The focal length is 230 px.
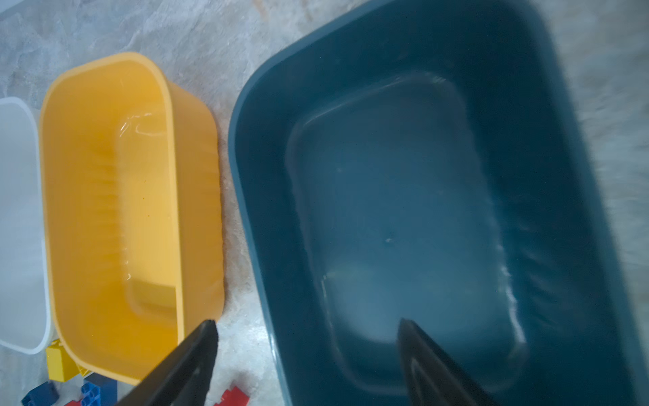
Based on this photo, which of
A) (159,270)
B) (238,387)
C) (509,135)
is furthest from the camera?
(159,270)

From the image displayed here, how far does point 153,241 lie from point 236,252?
0.353 feet

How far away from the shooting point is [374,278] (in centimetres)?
17.9

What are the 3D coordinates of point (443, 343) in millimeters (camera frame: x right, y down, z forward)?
(99, 96, 166)

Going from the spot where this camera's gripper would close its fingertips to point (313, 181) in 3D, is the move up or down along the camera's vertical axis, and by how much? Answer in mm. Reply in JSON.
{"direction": "up", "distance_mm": 67}

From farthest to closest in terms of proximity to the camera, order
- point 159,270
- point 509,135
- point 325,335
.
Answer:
point 159,270 → point 325,335 → point 509,135

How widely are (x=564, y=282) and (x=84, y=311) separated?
38.6cm

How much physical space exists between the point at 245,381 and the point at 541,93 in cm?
30.2

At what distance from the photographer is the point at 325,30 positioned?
12.3 cm

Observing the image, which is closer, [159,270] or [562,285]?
[562,285]

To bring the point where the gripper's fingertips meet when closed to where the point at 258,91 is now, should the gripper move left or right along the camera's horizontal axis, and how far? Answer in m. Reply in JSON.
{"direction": "left", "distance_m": 0.031}

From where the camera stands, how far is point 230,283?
230 millimetres

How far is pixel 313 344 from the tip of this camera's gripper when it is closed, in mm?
101

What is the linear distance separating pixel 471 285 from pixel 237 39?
27.3 cm

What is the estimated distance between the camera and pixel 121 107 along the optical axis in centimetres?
23.8

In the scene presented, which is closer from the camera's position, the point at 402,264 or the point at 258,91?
the point at 258,91

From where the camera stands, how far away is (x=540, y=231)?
126 millimetres

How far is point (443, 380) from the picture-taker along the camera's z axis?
0.063m

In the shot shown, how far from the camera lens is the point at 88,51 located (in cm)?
28.1

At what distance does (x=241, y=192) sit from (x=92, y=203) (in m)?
0.213

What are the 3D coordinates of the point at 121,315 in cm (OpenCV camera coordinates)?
(-20.7, 11.7, 25.3)

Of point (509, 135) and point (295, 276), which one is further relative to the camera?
point (295, 276)

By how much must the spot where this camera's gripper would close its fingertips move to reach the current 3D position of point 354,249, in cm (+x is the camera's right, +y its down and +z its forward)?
(3.8, -1.5, 9.0)

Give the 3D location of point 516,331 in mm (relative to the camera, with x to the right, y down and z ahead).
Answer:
(141, 81, 154)

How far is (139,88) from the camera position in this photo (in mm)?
208

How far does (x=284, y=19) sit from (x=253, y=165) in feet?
0.436

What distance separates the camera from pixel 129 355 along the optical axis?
0.688 ft
